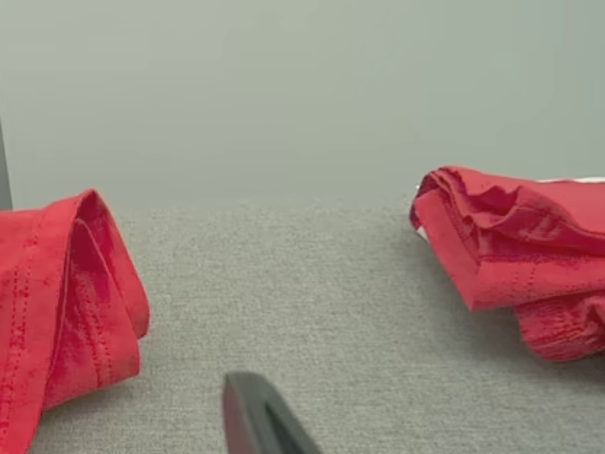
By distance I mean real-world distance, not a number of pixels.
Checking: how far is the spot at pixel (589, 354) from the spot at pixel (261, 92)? 493 mm.
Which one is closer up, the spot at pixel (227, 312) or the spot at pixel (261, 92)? The spot at pixel (227, 312).
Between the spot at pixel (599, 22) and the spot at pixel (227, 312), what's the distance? 586 mm.
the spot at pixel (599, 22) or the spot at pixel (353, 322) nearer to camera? The spot at pixel (353, 322).
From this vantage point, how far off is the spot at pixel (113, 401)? 262 mm.
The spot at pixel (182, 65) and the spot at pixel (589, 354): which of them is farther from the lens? The spot at pixel (182, 65).
